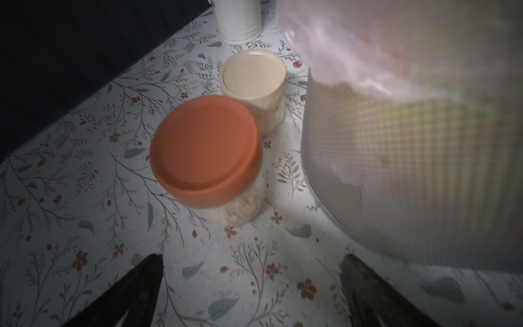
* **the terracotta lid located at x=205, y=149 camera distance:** 12.3cm.
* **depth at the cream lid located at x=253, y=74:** 21.0cm.
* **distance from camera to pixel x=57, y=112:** 36.8cm.
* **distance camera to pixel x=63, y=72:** 34.6cm.
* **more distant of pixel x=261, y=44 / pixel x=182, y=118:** Pixel x=261, y=44.
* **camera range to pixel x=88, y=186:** 25.5cm.
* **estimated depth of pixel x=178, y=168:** 11.9cm.
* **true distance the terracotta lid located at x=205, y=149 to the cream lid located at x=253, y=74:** 12.6cm.
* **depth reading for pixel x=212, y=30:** 39.7cm.
